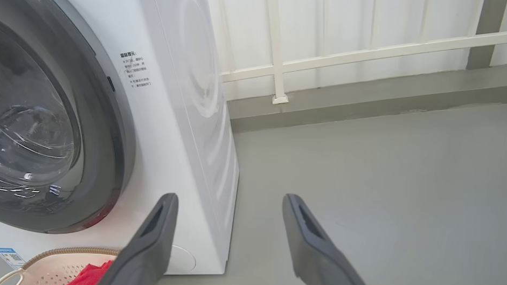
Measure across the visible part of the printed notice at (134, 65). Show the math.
True size ≈ 4.5 cm
Edge pixels: (131, 51), (139, 87)
Size in pixels = √((139 − 131)² + (87 − 51)²) = 37 px
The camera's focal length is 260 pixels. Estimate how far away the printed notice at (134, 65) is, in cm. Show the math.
Distance = focal length × true size ÷ size in pixels = 260 × 4.5 ÷ 37 = 31.6 cm
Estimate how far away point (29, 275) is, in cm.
54.6
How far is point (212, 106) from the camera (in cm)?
57.4
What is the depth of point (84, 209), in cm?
43.4
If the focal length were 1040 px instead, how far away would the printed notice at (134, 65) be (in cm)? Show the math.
Distance = focal length × true size ÷ size in pixels = 1040 × 4.5 ÷ 37 = 126.5 cm
